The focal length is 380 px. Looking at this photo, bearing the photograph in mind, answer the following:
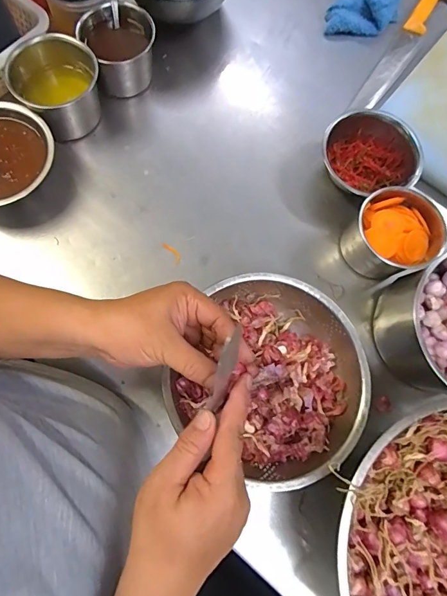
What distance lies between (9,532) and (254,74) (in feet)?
2.450

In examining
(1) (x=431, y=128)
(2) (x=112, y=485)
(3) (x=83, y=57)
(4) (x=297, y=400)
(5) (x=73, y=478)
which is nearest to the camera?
(5) (x=73, y=478)

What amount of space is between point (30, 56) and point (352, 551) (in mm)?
801

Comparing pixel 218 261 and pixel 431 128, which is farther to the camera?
pixel 431 128

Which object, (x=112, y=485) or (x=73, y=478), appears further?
(x=112, y=485)

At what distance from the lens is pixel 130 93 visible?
0.622 meters

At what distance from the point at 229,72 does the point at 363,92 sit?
252 mm

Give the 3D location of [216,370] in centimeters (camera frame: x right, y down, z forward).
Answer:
(-0.8, 5.6, 31.3)

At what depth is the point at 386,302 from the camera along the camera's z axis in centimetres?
60.1

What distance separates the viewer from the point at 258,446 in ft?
1.639

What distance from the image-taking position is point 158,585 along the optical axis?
0.269 meters

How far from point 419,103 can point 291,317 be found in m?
0.450

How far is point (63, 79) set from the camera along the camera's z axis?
0.602m

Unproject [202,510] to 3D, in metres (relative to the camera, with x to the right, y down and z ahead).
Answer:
(-0.017, 0.144, 0.276)

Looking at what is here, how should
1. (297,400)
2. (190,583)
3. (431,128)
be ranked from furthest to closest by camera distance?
(431,128), (297,400), (190,583)

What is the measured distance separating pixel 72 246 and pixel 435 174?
612mm

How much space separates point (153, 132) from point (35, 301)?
43.1 centimetres

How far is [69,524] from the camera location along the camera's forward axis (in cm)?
30.0

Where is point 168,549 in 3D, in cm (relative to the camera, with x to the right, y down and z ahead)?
(-4.0, 16.9, 27.2)

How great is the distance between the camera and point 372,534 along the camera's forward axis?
44.2 centimetres

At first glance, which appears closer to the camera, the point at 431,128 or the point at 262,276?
the point at 262,276

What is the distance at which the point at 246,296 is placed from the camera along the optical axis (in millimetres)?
546

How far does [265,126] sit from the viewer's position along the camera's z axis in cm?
66.7
